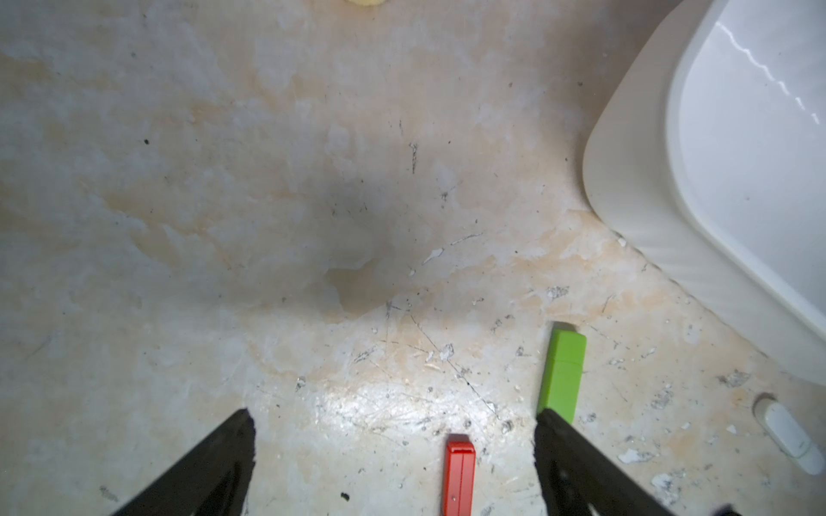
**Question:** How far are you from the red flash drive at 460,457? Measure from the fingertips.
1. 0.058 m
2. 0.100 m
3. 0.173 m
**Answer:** 2

